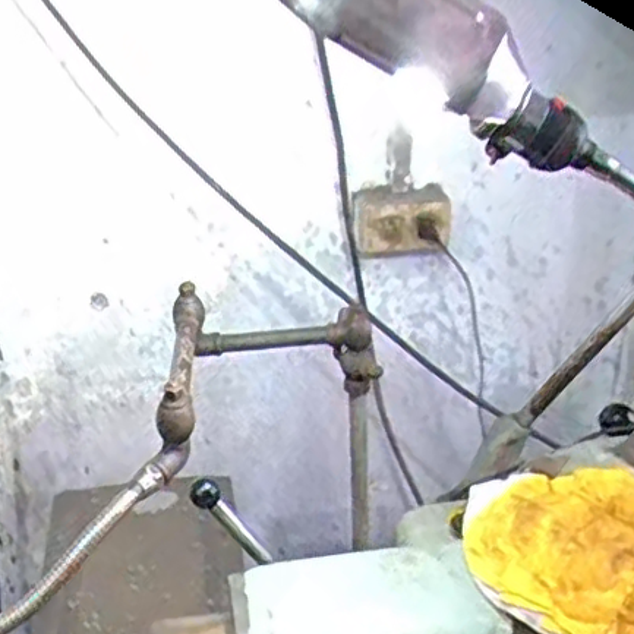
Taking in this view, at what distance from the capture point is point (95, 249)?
3.581ft

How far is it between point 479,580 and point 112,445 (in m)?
0.763

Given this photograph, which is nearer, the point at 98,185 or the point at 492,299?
the point at 98,185

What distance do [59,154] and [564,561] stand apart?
0.763 m

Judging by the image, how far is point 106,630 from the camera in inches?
31.27

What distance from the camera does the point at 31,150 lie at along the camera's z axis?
3.368 ft

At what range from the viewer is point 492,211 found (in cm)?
114.7

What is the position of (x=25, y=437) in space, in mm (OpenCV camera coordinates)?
(-425, 175, 1200)

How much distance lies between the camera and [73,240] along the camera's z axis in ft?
3.552

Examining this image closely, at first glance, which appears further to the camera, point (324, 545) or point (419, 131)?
point (324, 545)

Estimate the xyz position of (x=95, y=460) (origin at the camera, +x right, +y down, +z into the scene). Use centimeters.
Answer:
(-33.4, 21.7, 124.7)

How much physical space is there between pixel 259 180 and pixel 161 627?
61.2 centimetres

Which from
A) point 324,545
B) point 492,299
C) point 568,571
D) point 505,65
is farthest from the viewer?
point 324,545

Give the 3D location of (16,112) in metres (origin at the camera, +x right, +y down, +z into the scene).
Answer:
(-0.363, -0.248, 1.002)

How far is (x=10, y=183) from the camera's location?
1.036 m

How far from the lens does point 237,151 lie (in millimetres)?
1036

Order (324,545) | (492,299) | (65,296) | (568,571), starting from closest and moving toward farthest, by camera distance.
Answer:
(568,571), (65,296), (492,299), (324,545)

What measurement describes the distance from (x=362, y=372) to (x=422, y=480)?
587 millimetres

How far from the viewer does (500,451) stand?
2.607 ft

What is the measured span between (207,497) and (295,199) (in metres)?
0.519

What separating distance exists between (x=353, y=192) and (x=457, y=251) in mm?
210

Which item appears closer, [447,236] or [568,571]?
[568,571]

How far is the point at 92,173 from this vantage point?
41.63 inches
